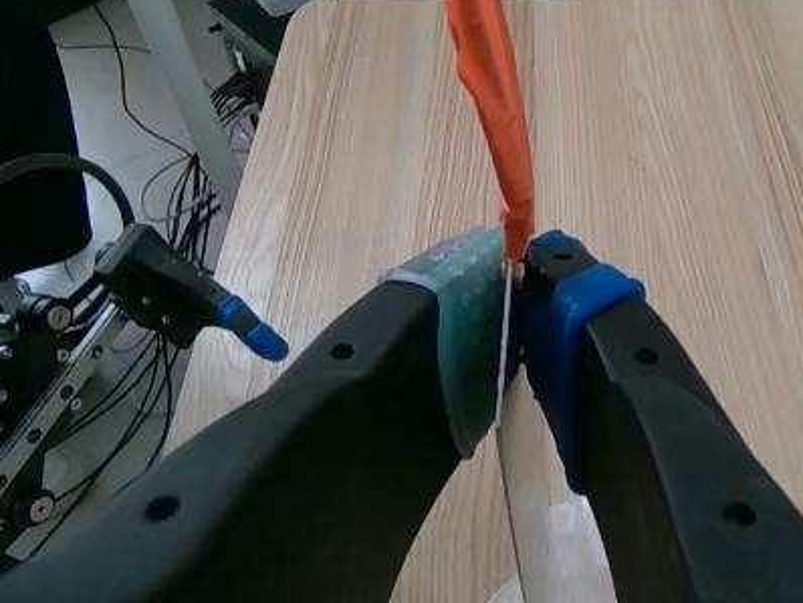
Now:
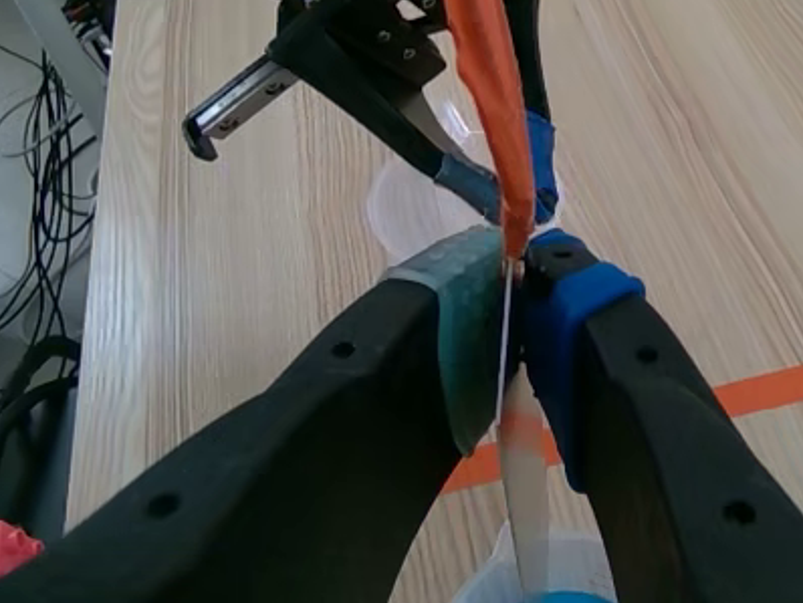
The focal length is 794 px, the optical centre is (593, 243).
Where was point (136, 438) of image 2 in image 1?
out of view
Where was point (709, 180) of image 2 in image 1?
out of view
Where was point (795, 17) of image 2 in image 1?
out of view
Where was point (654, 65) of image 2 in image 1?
out of view
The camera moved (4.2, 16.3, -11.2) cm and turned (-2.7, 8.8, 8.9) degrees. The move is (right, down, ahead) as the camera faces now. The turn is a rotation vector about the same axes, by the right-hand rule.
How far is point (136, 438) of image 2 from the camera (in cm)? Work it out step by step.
In image 1: out of view, so can't triangulate
Depth ≈ 40.1 cm
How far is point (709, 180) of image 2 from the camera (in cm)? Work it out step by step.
In image 1: out of view, so can't triangulate
Depth ≈ 52.2 cm
